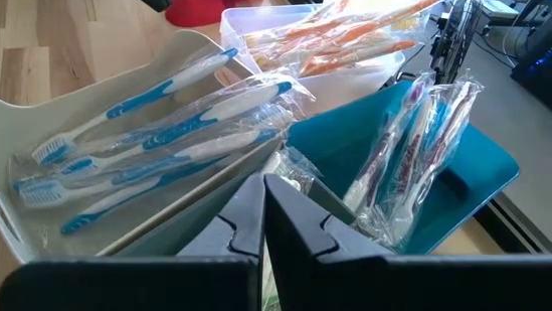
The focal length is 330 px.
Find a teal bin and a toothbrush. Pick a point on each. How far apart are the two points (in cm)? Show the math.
Teal bin: at (334, 138), depth ≈ 32.0 cm
Toothbrush: at (52, 150), depth ≈ 24.7 cm
Gap across the image ≈ 23.7 cm
Depth gap = 32.0 − 24.7 = 7.3 cm
Straight-line distance = √(gap across the image² + depth gap²) = √(23.7² + 7.3²) = 24.8 cm
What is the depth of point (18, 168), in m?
0.240
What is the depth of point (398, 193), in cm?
26.7
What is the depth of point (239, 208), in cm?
7.7
